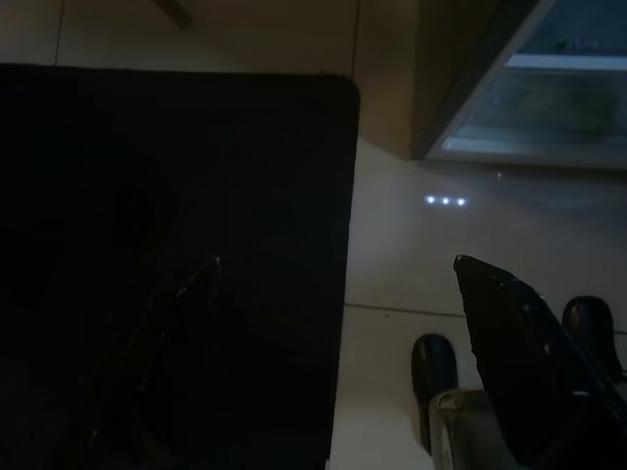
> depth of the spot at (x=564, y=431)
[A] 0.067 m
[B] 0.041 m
[A]
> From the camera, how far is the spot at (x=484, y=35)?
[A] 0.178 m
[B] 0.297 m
[B]
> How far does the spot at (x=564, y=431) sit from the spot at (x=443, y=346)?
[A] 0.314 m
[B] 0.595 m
[B]
